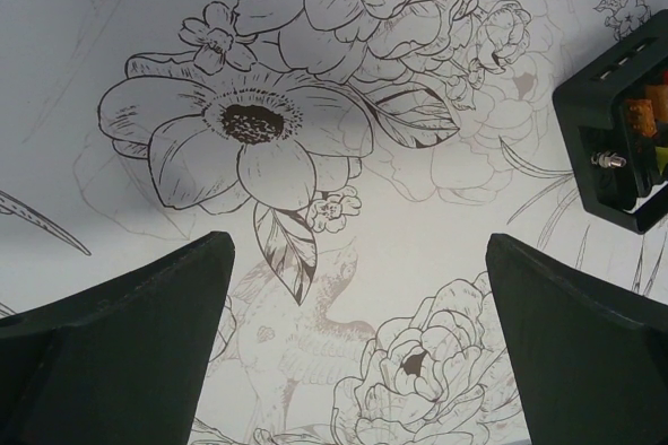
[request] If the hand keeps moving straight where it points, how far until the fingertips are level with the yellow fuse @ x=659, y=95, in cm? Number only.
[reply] 8.3
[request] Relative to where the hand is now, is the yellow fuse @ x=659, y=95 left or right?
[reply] right
